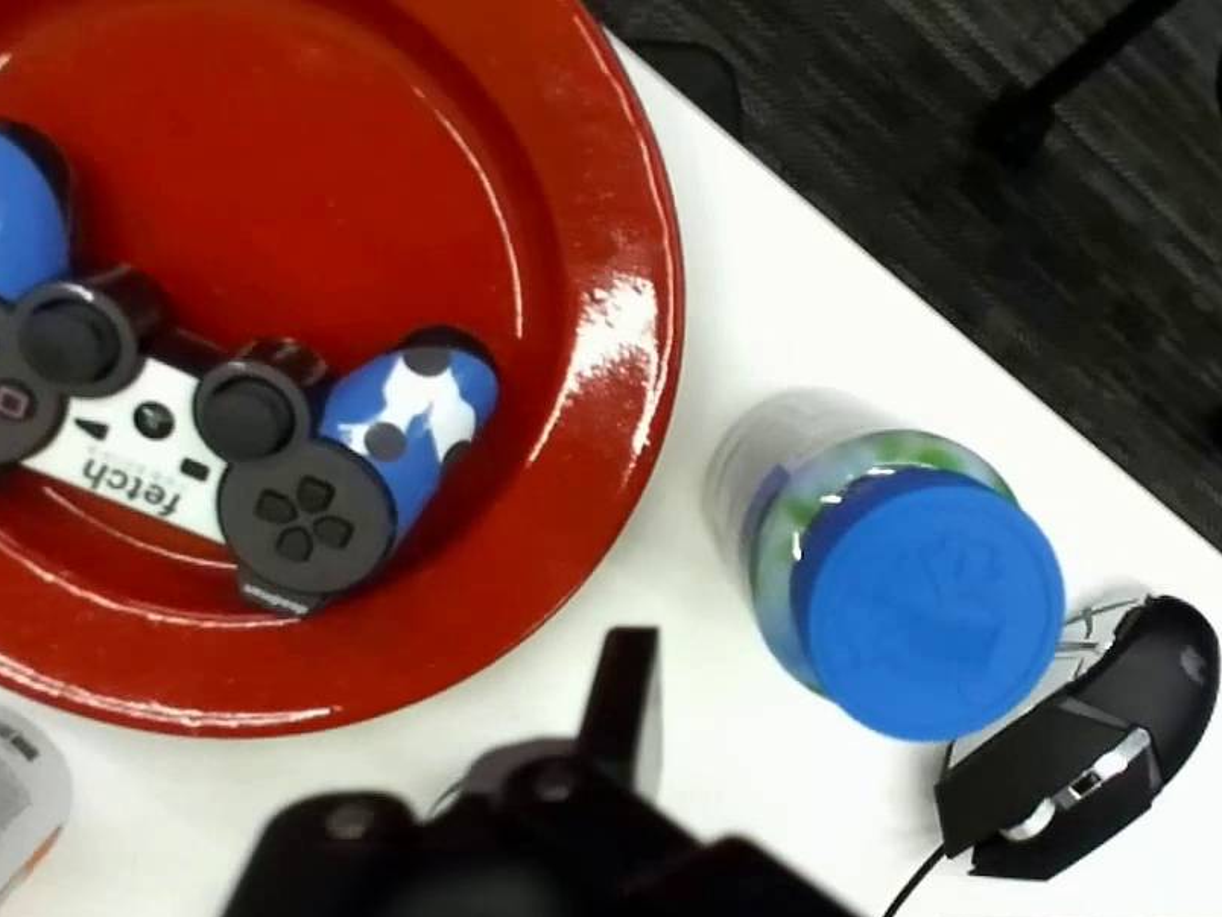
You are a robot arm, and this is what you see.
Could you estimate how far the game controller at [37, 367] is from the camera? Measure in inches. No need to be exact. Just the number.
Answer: 11
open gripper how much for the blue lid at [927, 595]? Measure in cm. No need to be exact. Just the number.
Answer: 6
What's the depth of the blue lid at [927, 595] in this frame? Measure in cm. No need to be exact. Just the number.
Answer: 24
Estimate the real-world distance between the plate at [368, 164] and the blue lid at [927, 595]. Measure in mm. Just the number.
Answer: 207
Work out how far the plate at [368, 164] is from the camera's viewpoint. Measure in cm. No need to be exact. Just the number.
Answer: 32
